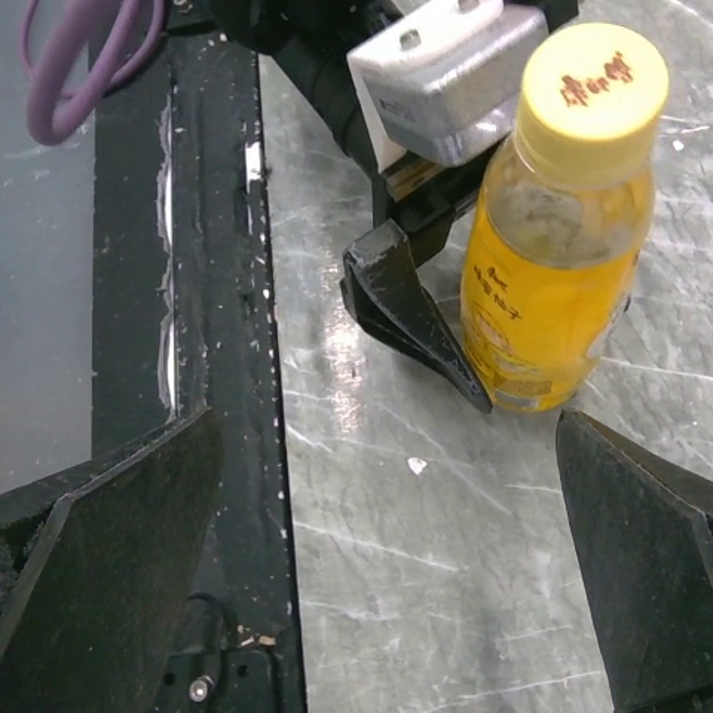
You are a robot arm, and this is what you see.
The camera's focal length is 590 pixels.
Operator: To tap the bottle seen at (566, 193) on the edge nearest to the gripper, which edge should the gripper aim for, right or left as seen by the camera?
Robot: left
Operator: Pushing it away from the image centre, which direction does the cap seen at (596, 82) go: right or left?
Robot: right
